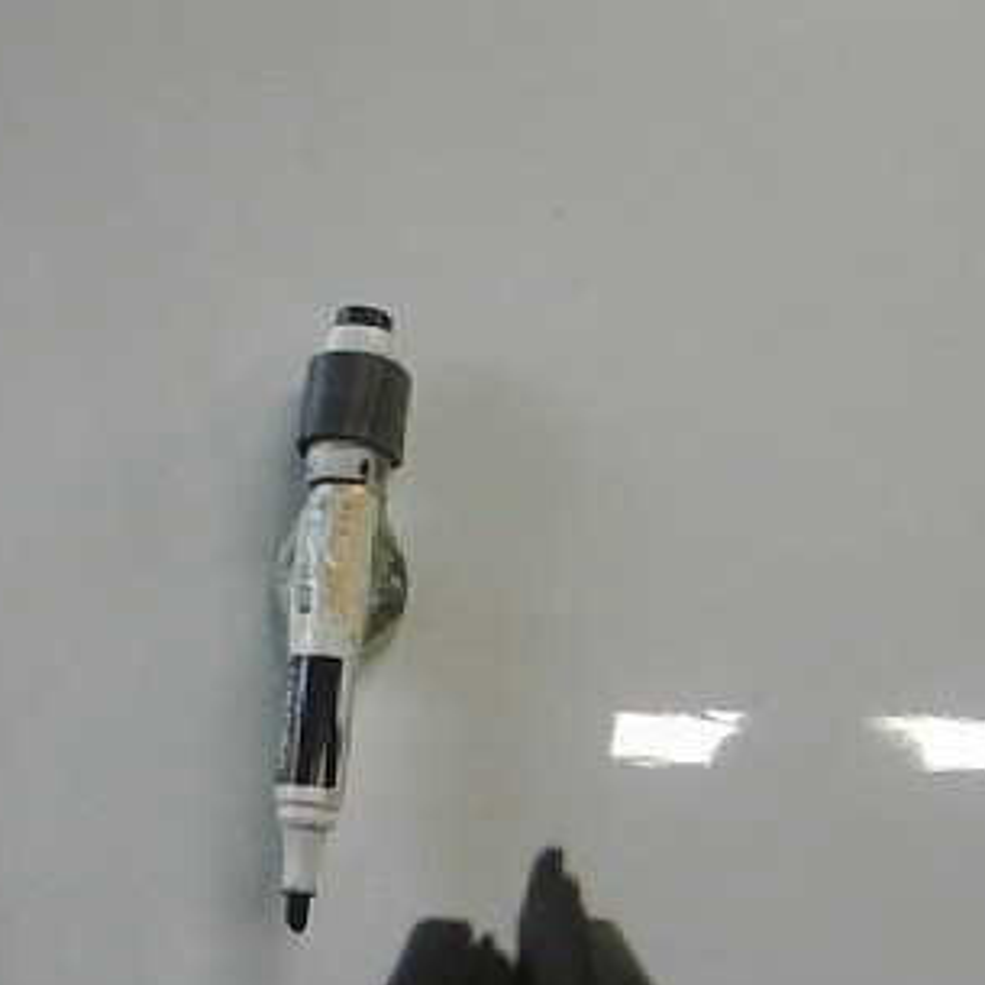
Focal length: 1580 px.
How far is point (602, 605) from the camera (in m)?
0.375
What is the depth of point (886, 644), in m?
0.374
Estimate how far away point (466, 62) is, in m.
0.395
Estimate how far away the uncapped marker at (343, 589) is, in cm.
33.3
